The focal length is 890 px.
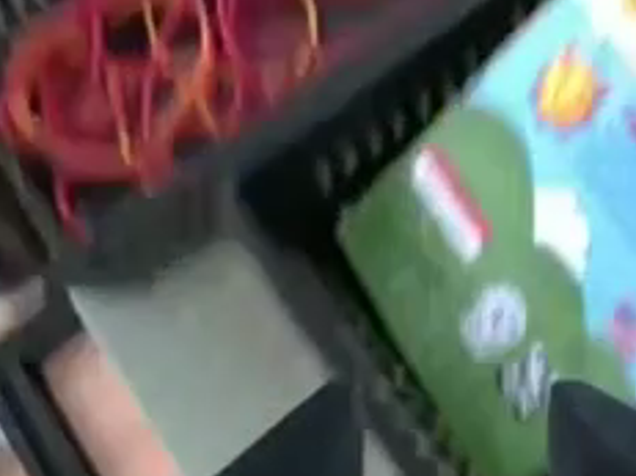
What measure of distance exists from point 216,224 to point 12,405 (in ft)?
0.692

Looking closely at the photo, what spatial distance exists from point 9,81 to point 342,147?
10.4 cm

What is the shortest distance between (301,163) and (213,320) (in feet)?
0.159

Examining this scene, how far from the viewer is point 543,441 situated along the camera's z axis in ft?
0.644

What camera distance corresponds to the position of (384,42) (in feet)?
0.663

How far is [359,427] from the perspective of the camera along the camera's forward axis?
0.325ft

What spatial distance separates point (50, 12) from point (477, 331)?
15.4 cm

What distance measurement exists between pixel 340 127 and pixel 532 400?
0.077 meters

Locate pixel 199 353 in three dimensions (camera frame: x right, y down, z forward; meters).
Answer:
(-0.030, 0.030, 0.229)

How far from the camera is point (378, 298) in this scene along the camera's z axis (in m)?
0.229

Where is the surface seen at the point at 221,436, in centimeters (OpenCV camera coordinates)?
(-2.3, 4.9, 22.1)

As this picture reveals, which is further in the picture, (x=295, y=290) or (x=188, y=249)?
(x=188, y=249)

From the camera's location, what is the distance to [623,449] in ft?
0.264

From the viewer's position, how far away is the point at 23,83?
256 mm

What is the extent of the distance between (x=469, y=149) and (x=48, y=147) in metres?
0.116

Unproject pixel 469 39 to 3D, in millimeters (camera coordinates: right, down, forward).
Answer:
(35, -46, 207)

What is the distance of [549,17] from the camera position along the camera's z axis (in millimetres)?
206

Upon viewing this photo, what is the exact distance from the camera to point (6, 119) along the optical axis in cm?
25.4

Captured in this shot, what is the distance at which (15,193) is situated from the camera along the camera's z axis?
0.235m
